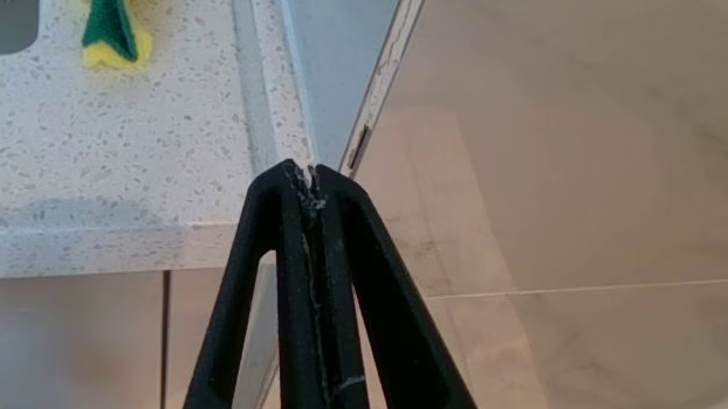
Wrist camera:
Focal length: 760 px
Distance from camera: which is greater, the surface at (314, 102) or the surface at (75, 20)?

surface at (75, 20)

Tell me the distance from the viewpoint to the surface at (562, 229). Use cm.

31.8

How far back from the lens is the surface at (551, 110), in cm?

24.9

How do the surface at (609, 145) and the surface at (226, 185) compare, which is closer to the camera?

surface at (609, 145)

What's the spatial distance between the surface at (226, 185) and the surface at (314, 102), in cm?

6.0

